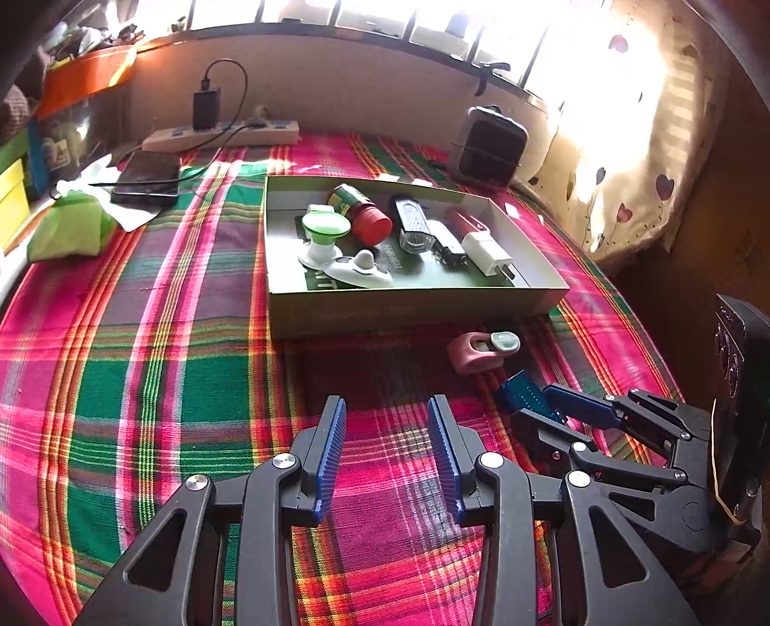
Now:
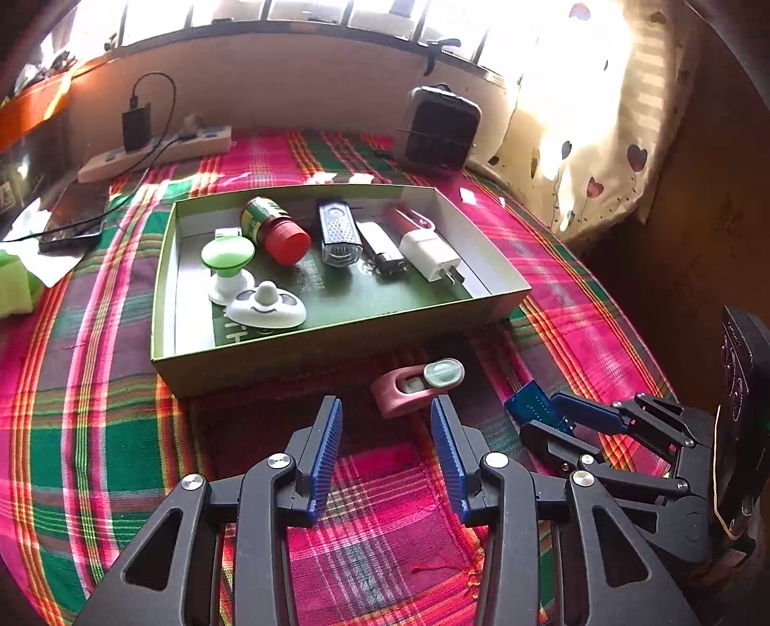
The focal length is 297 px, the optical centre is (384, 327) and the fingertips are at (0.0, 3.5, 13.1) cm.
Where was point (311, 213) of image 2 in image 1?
[386, 206]
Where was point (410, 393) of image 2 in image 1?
[481, 351]
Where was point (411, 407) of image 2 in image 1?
[478, 367]
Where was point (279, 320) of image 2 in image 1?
[375, 283]
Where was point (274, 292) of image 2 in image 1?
[371, 259]
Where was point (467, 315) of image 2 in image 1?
[518, 303]
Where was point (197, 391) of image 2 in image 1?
[294, 333]
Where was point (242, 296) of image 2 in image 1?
[341, 260]
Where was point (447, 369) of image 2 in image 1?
[508, 338]
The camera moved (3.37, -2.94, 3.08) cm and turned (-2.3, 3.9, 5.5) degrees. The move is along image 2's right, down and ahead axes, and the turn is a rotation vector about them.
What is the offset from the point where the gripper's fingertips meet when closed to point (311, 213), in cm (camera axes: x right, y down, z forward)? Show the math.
Same point in image 1: (386, 206)
Lens distortion: too large to triangulate
Depth ≈ 23.7 cm
Right of the camera ≈ -6.2 cm
Down from the camera ≈ -9.8 cm
Offset = (right, down, depth) - fingertips = (-6.2, -9.8, 23.7) - (0.0, 3.5, 13.1) = (-6.2, -13.3, 10.6) cm
Would the fingertips close on that exact spot? no
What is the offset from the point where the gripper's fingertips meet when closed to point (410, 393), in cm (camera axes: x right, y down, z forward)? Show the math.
Same point in image 1: (481, 351)
Lens distortion: small
With the camera's turn undone = (481, 351) rotated by (2.3, -3.9, -5.5) degrees = (460, 330)
Shift in y = 330 - 393 = -63 px
Pixels from centre = 330 - 327 = 3 px
Depth = (focal length · move down - pixels from centre · move ahead) / shift = (297 · (-2.94) - 3 · 3.08) / (-63) = (-873.18 - 9.24) / (-63) = -882.42 / (-63) = 14.0 cm
Right of the camera = (x - centre x) · depth / focal length = (410 - 384) · 14.0 / 297 = 1.2 cm
Down from the camera = (y - centre y) · depth / focal length = (393 - 327) · 14.0 / 297 = 3.1 cm
Offset = (right, down, depth) - fingertips = (1.2, 3.1, 14.0) - (0.0, 3.5, 13.1) = (1.2, -0.4, 0.9) cm
Would the fingertips close on that exact spot? maybe
